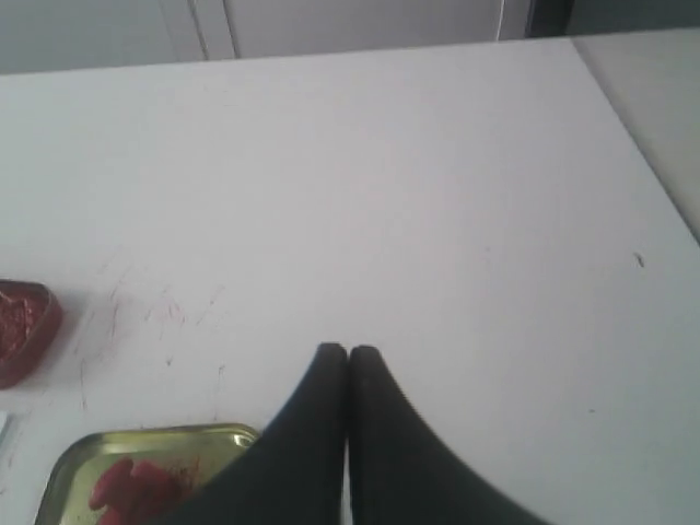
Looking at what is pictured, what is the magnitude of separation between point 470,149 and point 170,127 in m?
0.335

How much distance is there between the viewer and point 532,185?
0.510 metres

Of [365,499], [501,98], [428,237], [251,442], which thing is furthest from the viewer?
[501,98]

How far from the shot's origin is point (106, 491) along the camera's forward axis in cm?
31.3

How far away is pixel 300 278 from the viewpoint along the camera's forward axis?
0.450m

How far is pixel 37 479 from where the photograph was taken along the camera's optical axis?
349 mm

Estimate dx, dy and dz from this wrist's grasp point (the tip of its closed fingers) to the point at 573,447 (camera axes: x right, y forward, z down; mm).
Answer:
(143, 223, 99)

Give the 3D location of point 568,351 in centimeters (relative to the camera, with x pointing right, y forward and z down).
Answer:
(15.8, 38.9, 8.0)

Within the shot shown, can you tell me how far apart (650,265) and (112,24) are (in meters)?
0.978

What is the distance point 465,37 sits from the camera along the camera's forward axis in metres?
1.009

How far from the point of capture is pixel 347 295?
1.425 ft

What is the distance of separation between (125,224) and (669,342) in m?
0.463

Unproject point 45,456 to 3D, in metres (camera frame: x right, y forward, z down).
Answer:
(-0.200, 0.359, 0.143)

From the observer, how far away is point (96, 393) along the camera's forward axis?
39.0 cm

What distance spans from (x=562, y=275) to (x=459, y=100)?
0.867ft

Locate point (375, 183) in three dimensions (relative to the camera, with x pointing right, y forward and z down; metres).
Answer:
(0.027, 0.526, -0.056)

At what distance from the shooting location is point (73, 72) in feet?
2.356

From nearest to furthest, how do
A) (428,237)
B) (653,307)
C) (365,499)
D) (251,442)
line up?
(365,499) → (251,442) → (653,307) → (428,237)

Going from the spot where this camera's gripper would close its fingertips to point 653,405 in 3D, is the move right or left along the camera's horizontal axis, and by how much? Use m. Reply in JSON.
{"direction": "right", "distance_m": 0.202}

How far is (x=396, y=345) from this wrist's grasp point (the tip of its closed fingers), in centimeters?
28.6

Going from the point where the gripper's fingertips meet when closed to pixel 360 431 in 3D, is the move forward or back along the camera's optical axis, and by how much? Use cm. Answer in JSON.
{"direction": "back", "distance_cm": 4.0}

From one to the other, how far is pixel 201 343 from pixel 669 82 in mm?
594

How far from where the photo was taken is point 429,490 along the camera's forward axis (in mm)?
62

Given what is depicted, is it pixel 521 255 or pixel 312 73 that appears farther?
pixel 312 73

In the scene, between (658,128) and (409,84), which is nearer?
(658,128)

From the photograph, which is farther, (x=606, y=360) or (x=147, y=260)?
(x=147, y=260)

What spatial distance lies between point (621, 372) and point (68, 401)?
38.8cm
